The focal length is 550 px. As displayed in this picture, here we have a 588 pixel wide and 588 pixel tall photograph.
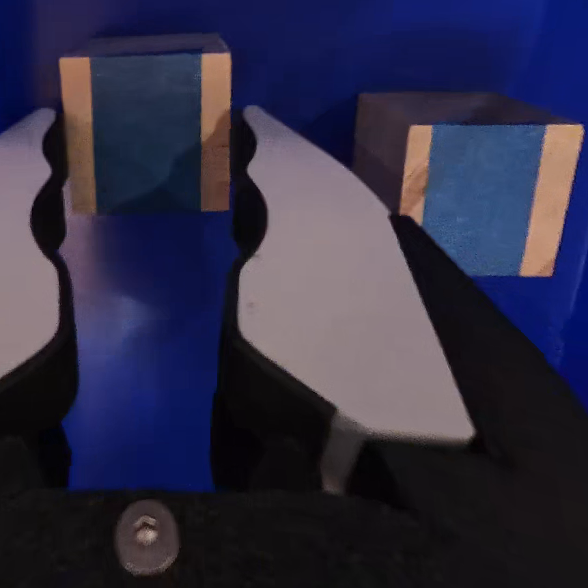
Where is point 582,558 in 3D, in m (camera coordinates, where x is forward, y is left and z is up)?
(0.067, -0.024, -0.022)

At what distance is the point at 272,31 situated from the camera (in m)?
0.147

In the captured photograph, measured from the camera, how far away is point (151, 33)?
13.9cm

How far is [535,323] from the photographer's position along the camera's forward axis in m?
0.218

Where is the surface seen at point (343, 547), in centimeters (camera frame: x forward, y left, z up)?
(5.8, -0.3, -2.1)

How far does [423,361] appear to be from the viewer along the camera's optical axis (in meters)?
0.079

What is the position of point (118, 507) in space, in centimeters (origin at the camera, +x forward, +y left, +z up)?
(5.5, 1.7, -1.9)

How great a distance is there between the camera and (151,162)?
0.121 metres

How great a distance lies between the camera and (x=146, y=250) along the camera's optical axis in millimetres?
177

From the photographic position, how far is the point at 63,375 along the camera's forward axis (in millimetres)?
72

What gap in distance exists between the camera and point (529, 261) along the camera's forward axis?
0.508 ft

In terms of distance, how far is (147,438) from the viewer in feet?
0.715
